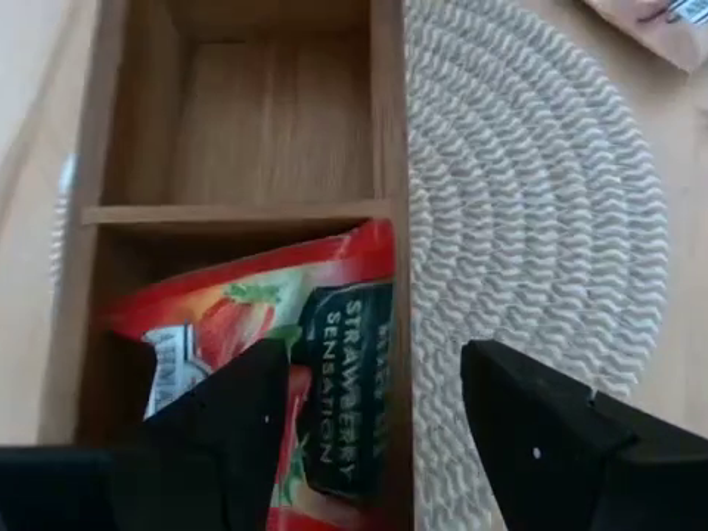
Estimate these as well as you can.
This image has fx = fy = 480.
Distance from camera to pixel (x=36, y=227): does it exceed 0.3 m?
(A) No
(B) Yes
A
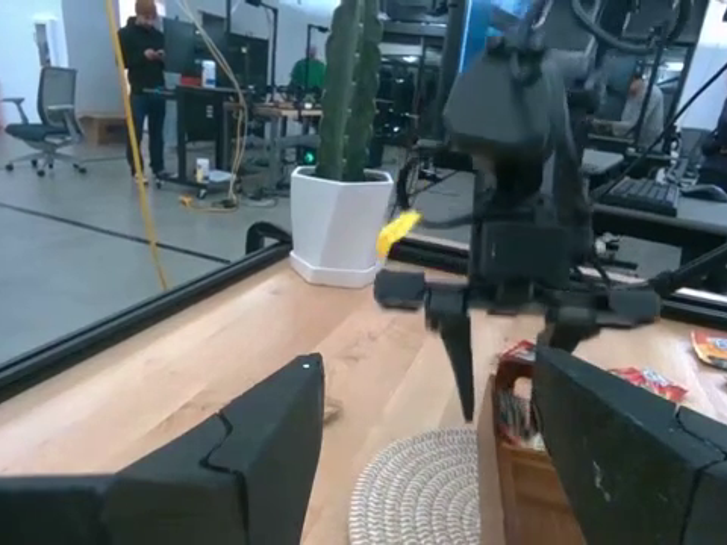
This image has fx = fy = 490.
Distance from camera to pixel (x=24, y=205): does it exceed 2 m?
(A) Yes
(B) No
A
